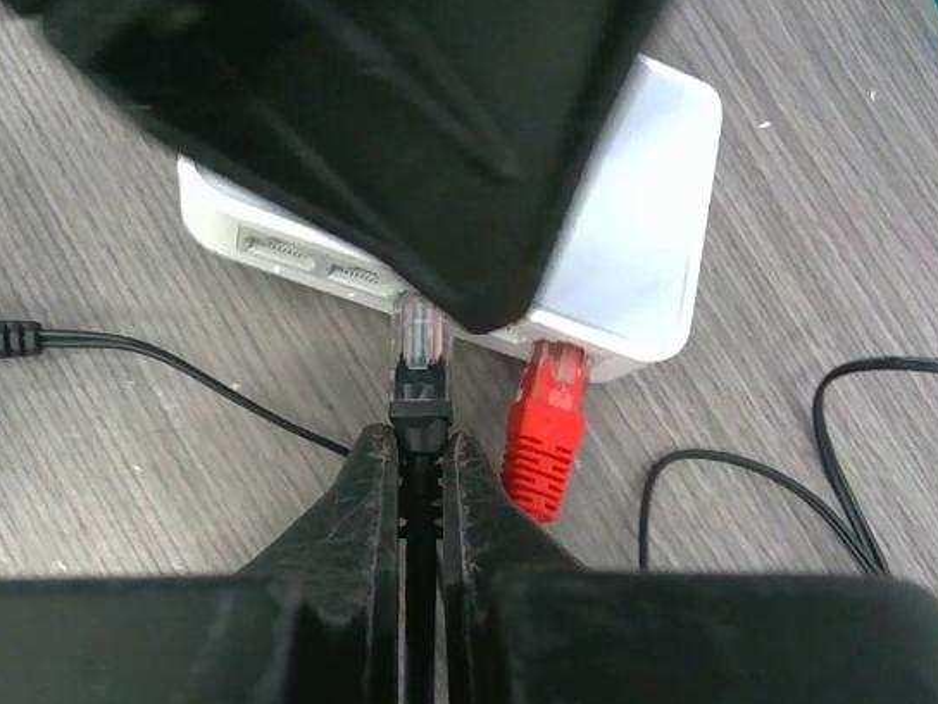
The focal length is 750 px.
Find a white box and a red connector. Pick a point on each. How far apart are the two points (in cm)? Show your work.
White box: pixel (614, 299), depth: about 14.4 cm
Red connector: pixel (544, 425), depth: about 14.4 cm
Gap across the image: about 2.8 cm
Depth gap = 14.4 - 14.4 = 0.0 cm
Distance = sqrt(gap across the image^2 + depth gap^2) = sqrt(2.8^2 + 0.0^2) = 2.8 cm
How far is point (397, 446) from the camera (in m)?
0.130
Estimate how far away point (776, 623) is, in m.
0.033
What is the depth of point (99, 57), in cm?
6.9
